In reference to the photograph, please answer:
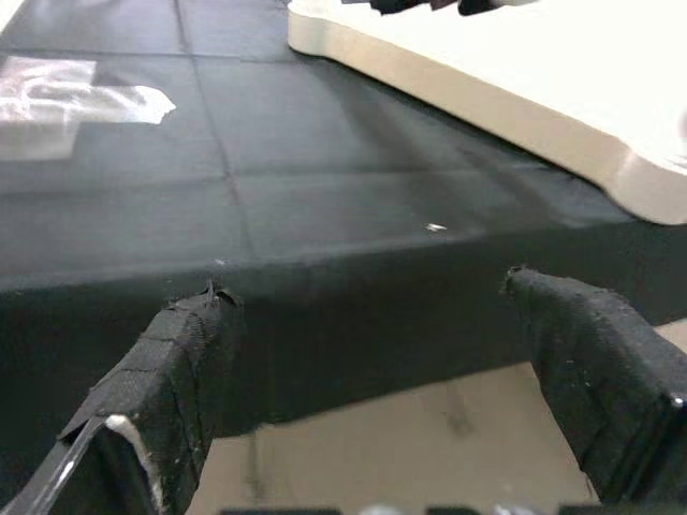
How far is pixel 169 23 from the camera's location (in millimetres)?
418

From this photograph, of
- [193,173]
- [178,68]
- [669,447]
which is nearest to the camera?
[669,447]

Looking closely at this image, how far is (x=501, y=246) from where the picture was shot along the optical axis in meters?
0.243

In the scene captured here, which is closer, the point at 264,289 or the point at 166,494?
the point at 166,494

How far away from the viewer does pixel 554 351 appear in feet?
0.283

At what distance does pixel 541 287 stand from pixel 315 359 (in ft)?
0.482

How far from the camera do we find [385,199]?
0.854ft

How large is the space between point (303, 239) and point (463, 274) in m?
0.086

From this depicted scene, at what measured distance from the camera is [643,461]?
6.4 cm

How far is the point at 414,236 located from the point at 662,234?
173mm

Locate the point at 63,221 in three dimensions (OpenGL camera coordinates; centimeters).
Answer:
(-13.2, 1.6, -20.3)

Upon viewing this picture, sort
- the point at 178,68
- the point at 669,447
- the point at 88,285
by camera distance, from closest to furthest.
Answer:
the point at 669,447 < the point at 88,285 < the point at 178,68

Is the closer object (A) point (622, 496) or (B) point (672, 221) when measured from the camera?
(A) point (622, 496)

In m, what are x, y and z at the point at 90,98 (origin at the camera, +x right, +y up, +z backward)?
(-0.168, 0.104, -0.285)

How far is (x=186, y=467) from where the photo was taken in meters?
0.075

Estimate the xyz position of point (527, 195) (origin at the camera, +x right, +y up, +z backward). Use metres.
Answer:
(0.118, 0.040, -0.282)

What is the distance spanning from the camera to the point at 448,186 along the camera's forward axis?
0.914 ft

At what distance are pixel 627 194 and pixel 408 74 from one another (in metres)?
0.185

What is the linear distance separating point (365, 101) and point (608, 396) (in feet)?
1.069

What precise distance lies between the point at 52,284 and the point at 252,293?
3.18 inches

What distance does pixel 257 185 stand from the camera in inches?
9.84

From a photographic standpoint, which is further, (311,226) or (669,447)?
(311,226)

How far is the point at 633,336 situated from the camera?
0.071m
